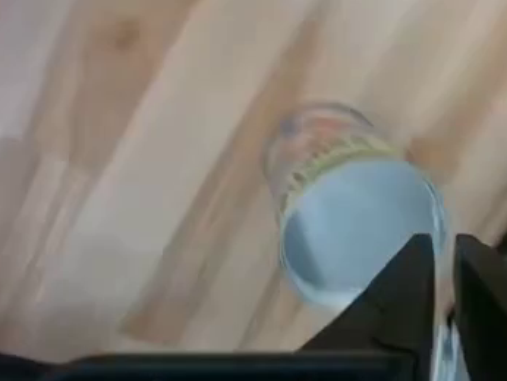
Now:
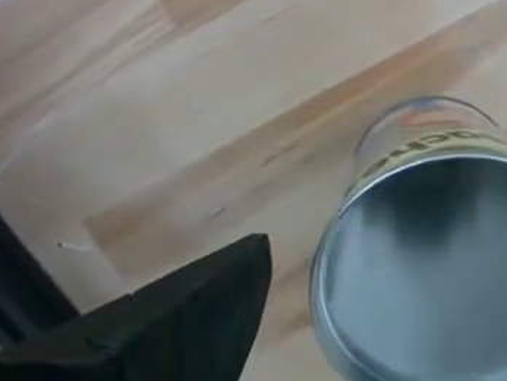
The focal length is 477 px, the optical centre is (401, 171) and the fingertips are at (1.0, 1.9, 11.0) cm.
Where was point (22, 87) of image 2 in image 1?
[12, 272]
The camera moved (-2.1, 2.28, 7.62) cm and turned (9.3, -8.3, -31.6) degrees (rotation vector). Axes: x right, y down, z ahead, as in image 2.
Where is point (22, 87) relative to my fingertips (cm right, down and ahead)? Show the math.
In image 1: (12, 272)
Lens distortion: small
Corrected for the turn = (12, 272) rotated by (-9.3, 8.3, 31.6) degrees = (95, 151)
Parallax in x = 95 - 22 = 73 px
Pixels from centre = 95 - 401 = -306 px
Depth = (focal length * move right - pixels from centre * move ahead) / parallax = (477 * (-2.1) - (-306) * 7.62) / 73 = (-1001.7 - (-2331.72)) / 73 = 1330.02 / 73 = 18.2 cm
Right of the camera ≈ -14.7 cm
Down from the camera ≈ -3.3 cm
From the fingertips = (right, down, depth) - fingertips = (-14.7, -3.3, 18.2) - (1.0, 1.9, 11.0) = (-15.7, -5.2, 7.2) cm
Is that point where the fingertips would close? no
